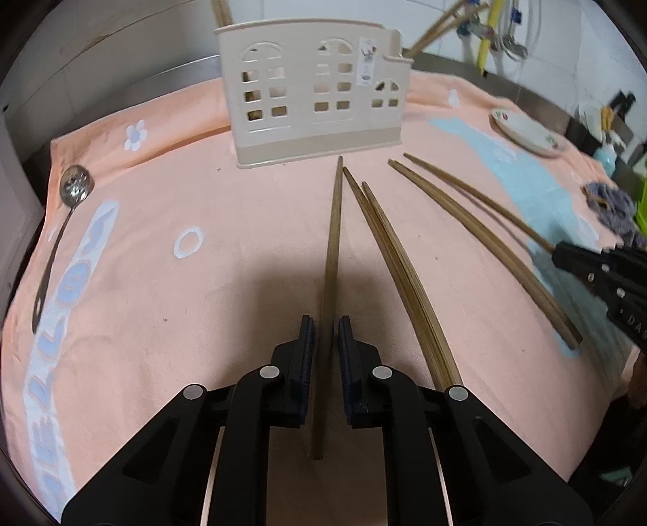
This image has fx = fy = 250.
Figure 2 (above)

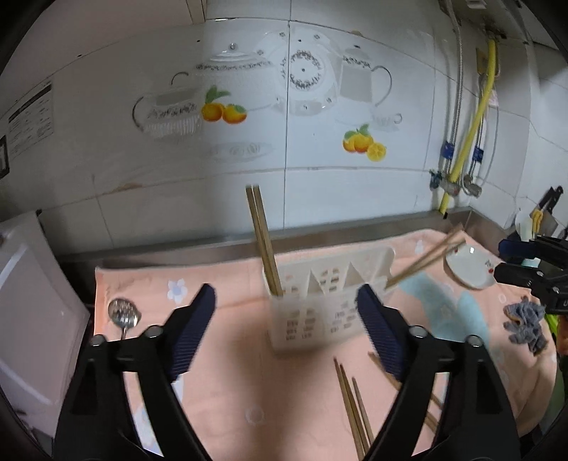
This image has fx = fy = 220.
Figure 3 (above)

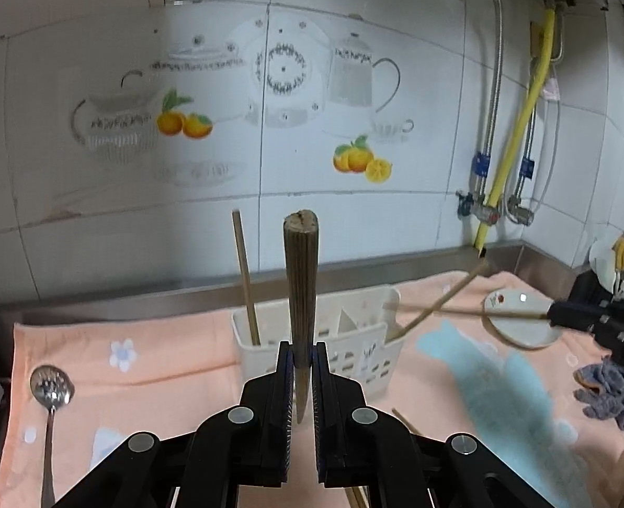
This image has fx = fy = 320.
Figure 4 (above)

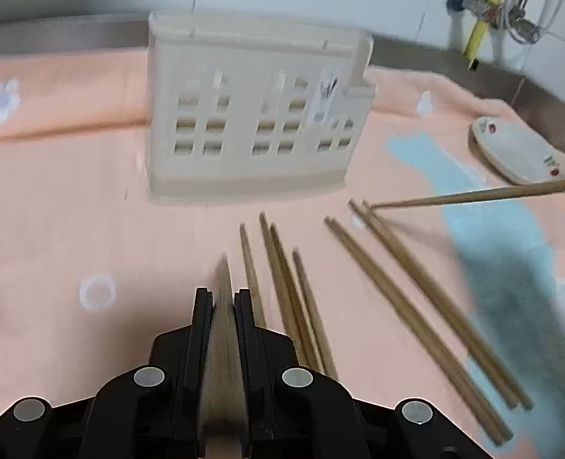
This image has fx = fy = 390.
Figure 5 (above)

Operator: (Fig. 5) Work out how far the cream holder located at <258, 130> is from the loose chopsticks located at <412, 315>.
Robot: 185 millimeters
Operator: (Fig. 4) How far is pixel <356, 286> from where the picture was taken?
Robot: 497 millimeters
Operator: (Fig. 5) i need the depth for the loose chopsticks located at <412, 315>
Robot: 281 millimeters
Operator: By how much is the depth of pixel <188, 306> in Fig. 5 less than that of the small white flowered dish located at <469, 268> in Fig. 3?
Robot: 195 millimeters
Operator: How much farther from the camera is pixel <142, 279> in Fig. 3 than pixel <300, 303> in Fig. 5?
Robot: 54 millimeters
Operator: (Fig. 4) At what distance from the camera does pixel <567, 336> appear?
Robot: 476 millimeters
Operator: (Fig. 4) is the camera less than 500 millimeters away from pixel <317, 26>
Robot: yes
